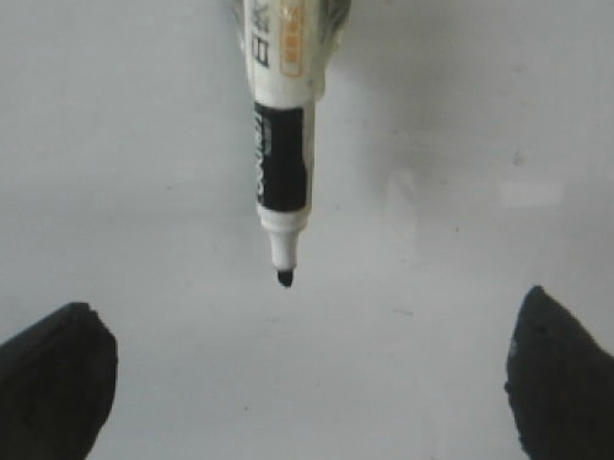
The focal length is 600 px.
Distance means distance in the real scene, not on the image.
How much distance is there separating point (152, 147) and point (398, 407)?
151 mm

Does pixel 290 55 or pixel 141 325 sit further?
pixel 141 325

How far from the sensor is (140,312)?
0.223 metres

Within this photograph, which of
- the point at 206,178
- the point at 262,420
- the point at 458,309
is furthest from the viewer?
the point at 262,420

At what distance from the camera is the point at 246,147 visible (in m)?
0.179

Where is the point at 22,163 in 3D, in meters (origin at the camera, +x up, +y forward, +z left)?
(0.020, 0.184, 0.086)

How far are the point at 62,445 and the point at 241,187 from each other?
11.3cm

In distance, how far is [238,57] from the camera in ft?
0.532

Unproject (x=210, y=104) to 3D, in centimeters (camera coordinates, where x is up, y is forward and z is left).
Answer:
(3.6, 17.0, 2.7)

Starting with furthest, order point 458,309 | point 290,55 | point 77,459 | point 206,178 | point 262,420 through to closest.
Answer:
point 262,420 > point 458,309 > point 206,178 > point 290,55 > point 77,459

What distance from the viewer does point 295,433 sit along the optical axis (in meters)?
0.268

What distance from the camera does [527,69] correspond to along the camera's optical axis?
0.531 feet

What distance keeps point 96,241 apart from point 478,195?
125mm

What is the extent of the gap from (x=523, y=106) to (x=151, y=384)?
0.581ft

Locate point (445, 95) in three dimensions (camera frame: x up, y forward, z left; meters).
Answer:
(0.038, 0.167, -0.038)

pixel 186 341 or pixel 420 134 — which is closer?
pixel 420 134

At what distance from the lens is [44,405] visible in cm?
7.9

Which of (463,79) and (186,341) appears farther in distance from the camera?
(186,341)

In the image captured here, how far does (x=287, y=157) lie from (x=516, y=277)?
10.5 cm

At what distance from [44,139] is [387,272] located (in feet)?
0.383

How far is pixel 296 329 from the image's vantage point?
0.743ft

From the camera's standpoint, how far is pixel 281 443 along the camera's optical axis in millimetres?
273

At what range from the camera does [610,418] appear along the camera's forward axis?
3.19 inches
